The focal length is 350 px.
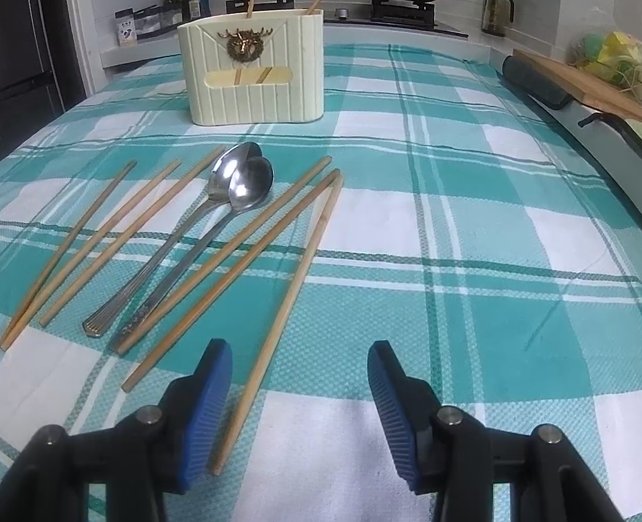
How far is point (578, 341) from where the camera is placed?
6.44 inches

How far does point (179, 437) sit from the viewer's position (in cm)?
6.5

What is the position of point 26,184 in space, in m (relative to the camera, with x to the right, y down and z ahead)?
(-0.342, -0.088, 0.296)

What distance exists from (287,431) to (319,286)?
86 millimetres

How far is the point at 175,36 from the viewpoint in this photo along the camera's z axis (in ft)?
2.283

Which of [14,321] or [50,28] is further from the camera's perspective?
[50,28]

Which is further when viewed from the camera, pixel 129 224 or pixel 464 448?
pixel 129 224

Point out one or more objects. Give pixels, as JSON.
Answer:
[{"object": "cutting board", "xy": [590, 87]}]

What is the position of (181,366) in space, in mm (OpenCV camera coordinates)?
(-67, 52, 156)

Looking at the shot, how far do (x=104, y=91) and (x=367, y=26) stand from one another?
0.608 metres

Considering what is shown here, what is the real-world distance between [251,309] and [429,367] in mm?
97

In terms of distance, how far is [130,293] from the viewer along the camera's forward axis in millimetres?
187

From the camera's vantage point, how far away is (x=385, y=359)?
4.03 inches

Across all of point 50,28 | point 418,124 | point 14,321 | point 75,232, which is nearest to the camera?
point 14,321

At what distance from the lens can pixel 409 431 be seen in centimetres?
7.2

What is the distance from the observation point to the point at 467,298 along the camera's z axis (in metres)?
0.191

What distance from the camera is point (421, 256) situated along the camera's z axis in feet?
0.708

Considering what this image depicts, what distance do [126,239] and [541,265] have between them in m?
0.290
